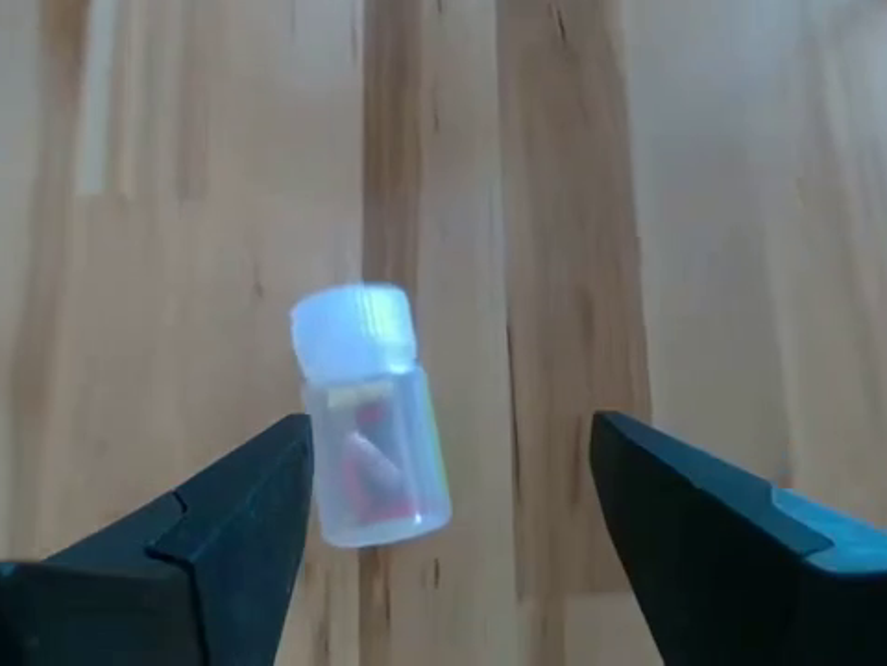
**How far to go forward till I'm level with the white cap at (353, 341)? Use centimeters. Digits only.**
4.2

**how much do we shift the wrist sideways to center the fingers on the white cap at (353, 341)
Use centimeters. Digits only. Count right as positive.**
-2.3

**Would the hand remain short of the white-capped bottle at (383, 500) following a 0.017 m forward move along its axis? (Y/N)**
Y

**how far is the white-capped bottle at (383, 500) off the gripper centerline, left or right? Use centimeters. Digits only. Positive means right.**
-1.6

